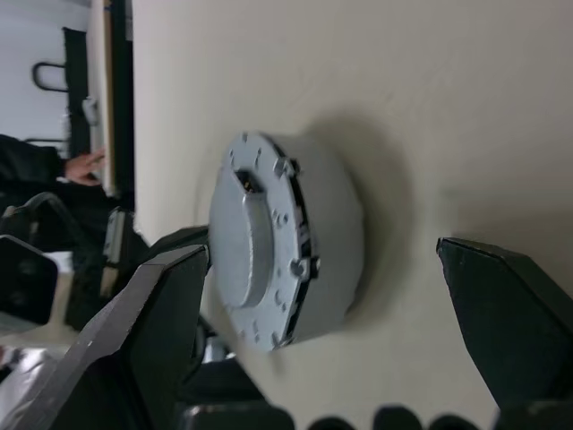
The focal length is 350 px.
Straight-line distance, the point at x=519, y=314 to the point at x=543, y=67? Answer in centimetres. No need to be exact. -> I'd say 6 cm.
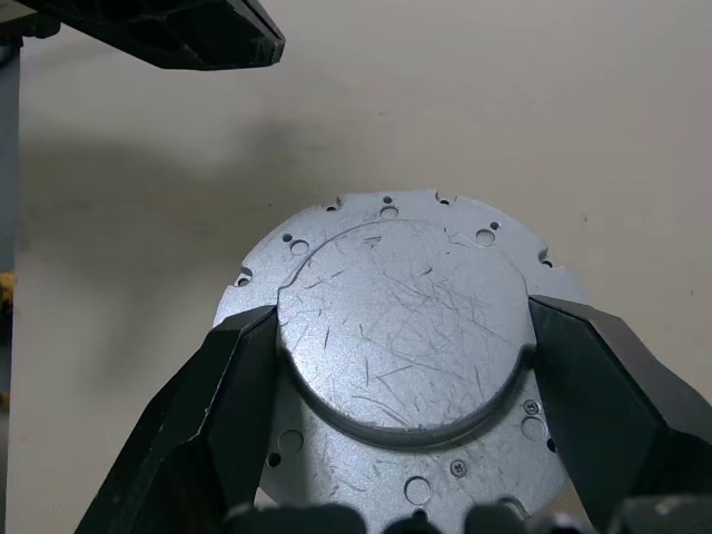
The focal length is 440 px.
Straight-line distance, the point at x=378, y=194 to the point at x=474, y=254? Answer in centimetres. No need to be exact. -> I'd say 3 cm.
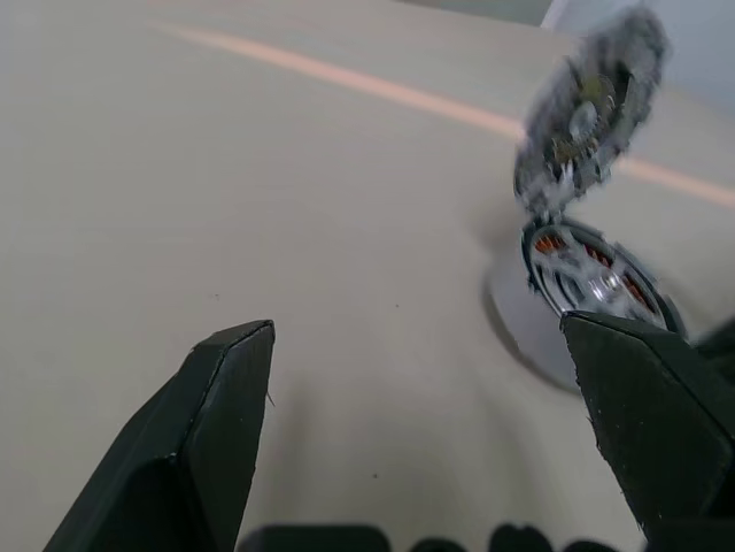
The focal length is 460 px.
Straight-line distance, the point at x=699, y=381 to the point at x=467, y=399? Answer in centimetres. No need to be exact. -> I'd say 12 cm.
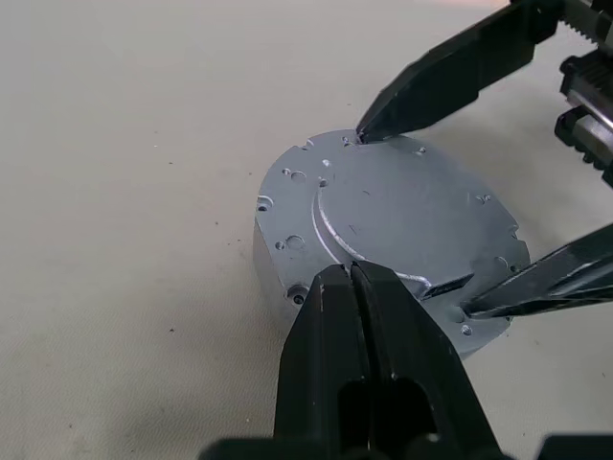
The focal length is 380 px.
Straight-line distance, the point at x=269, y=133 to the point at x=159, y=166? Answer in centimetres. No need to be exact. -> I'd say 5 cm.
